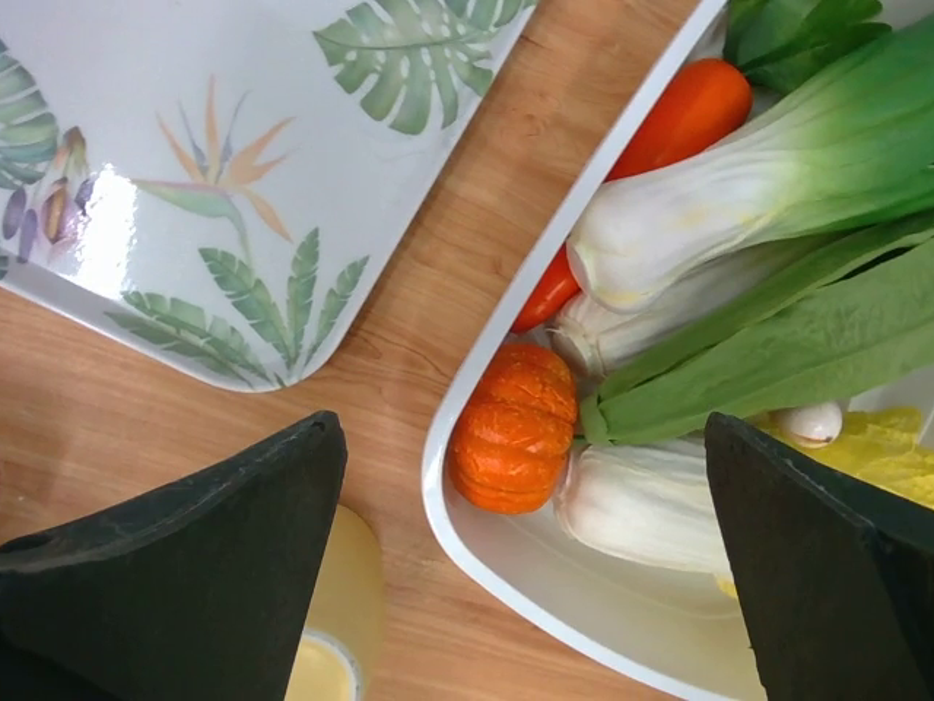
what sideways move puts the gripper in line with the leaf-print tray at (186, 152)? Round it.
left 15 centimeters

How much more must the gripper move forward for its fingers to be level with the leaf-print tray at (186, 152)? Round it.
around 17 centimeters

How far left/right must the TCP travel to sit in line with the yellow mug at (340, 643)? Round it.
left 7 centimeters

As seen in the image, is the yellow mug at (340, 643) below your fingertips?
yes

